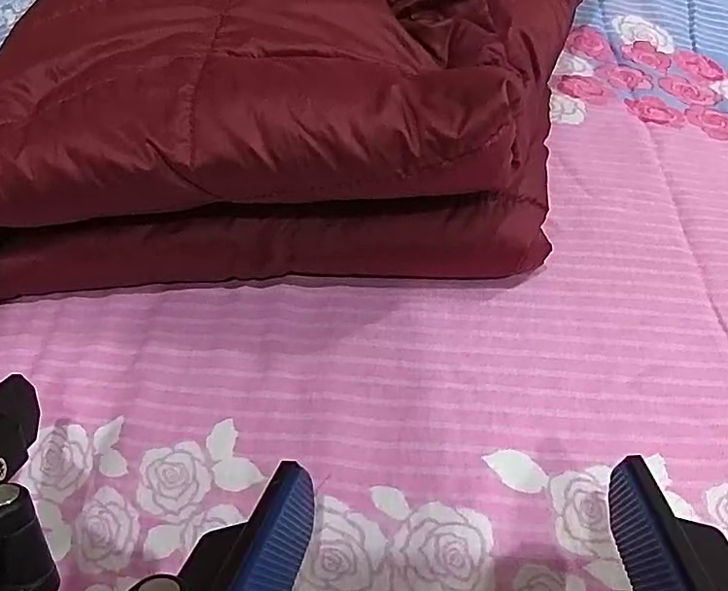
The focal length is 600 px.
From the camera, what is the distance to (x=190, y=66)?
0.165 metres

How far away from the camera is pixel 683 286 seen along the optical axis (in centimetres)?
16.9

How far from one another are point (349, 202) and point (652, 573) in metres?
0.124

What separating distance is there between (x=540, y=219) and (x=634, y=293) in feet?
0.126

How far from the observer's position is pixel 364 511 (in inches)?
5.19

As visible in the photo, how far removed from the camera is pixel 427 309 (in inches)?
6.87

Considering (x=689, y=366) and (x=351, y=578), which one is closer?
(x=351, y=578)

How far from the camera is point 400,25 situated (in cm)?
18.2

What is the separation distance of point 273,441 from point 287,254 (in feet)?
0.179

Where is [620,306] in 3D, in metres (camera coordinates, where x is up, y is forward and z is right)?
(-0.003, 0.166, 0.077)

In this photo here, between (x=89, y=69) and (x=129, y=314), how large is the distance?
0.084 meters

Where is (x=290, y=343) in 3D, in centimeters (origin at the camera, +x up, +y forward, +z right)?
(-1.4, 17.4, -2.2)

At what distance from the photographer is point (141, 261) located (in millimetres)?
178

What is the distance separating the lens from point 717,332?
0.155 meters

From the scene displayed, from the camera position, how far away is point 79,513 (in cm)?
13.8

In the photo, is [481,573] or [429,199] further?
[429,199]

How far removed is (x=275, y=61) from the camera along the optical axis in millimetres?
162

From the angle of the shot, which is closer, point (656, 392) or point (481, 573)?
point (481, 573)

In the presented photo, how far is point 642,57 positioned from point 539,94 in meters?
0.161

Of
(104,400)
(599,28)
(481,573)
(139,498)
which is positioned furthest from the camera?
(599,28)

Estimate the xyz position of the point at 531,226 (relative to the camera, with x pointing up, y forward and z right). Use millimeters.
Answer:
(20, 164, 47)

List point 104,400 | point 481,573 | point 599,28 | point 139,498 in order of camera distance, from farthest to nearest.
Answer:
1. point 599,28
2. point 104,400
3. point 139,498
4. point 481,573

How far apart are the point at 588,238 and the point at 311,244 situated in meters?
0.092
